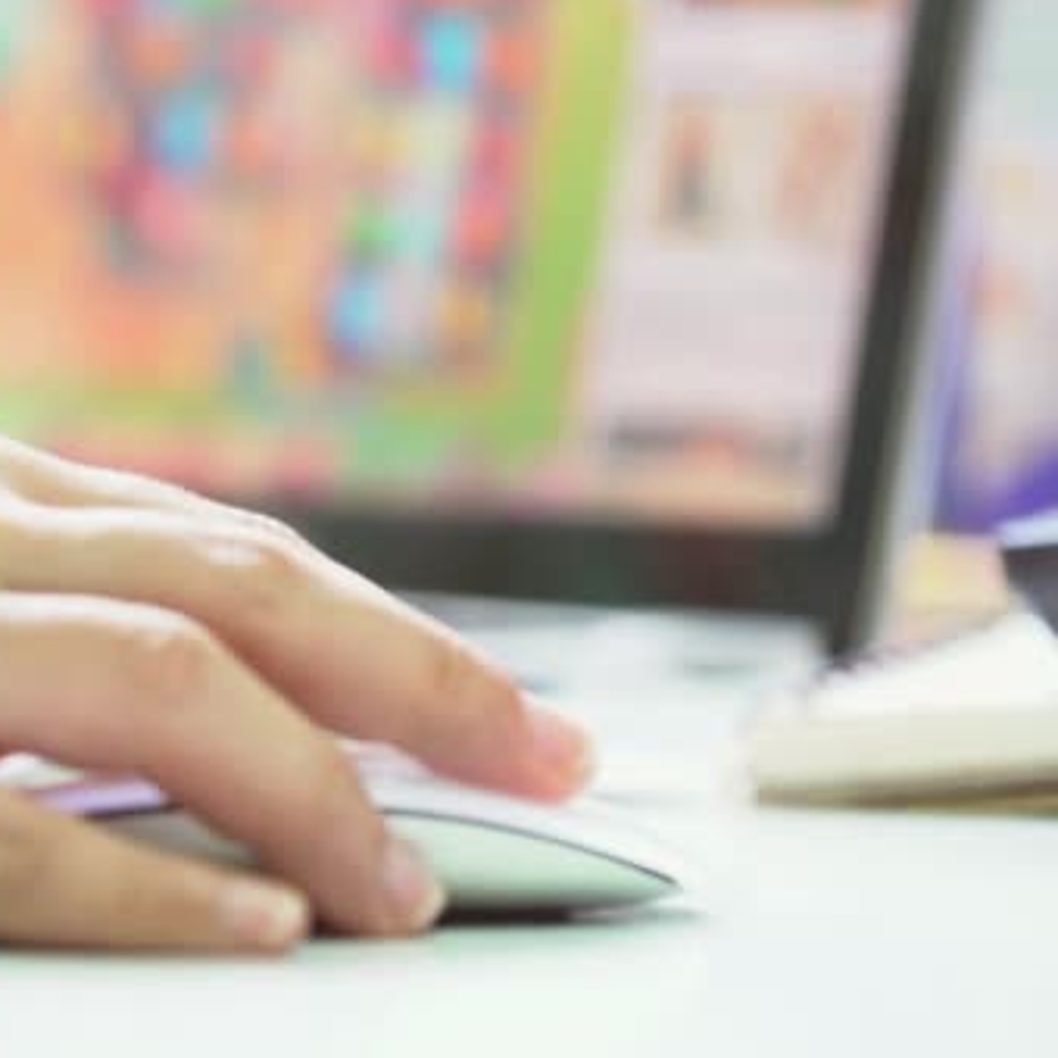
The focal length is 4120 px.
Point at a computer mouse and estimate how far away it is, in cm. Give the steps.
Position in the image: (444, 837)
Edge pixels: (39, 794), (688, 869)
Size in pixels = sqrt((688 - 39)^2 + (869 - 794)^2) = 653 px
Real size: about 8.3 cm
Depth = focal length * real size / size in pixels = 4120 * 8.3 / 653 = 52.4 cm
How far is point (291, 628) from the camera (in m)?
0.52
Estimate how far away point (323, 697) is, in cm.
52.8
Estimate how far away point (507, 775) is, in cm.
53.8
